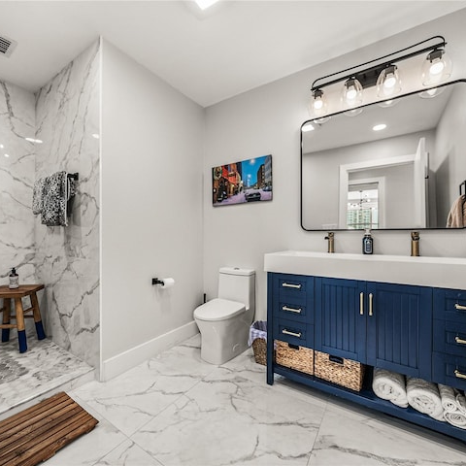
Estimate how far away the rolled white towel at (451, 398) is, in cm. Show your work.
Edge pixels: (445, 385), (452, 412)
Real size: about 14.7 cm
Size in pixels = sqrt((452 - 445)^2 + (412 - 385)^2) = 28 px
Focal length: about 260 px
Depth = focal length * real size / size in pixels = 260 * 14.7 / 28 = 136.5 cm
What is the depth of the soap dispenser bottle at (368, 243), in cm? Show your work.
Edge pixels: (367, 228), (367, 254)
Real size: about 19.4 cm
Size in pixels = 254 - 228 = 26 px
Depth = focal length * real size / size in pixels = 260 * 19.4 / 26 = 194.0 cm
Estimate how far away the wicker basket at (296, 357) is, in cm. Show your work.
Edge pixels: (274, 352), (313, 362)
Real size: about 29.0 cm
Size in pixels = sqrt((313 - 274)^2 + (362 - 352)^2) = 40 px
Depth = focal length * real size / size in pixels = 260 * 29.0 / 40 = 188.5 cm
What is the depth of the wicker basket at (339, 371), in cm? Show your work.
Edge pixels: (313, 364), (363, 378)
Real size: about 33.2 cm
Size in pixels = sqrt((363 - 313)^2 + (378 - 364)^2) = 52 px
Depth = focal length * real size / size in pixels = 260 * 33.2 / 52 = 166.0 cm
